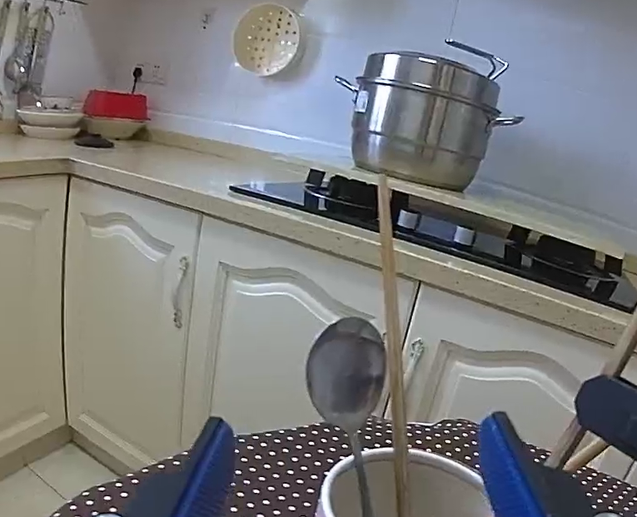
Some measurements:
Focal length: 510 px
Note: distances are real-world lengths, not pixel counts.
The vector from the spot at x=246, y=32 to the spot at x=316, y=154 has a length of 0.44 m.
From the viewpoint of this photo, the spot at x=443, y=282 is 0.72 m away.
The camera is separated from the spot at x=246, y=32 by 1.41 m.
